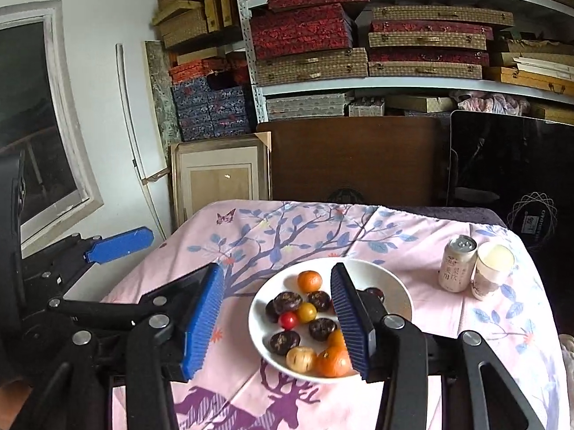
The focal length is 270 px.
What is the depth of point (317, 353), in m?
0.35
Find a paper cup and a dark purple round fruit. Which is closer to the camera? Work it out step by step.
Paper cup: pixel (494, 261), depth ≈ 32.8 cm
Dark purple round fruit: pixel (287, 301), depth ≈ 38.3 cm
Compare the depths: 32.8 < 38.3
Answer: paper cup
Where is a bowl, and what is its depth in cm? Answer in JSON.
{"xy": [363, 273], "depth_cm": 46.8}
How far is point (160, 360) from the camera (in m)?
0.06
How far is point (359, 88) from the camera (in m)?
1.20
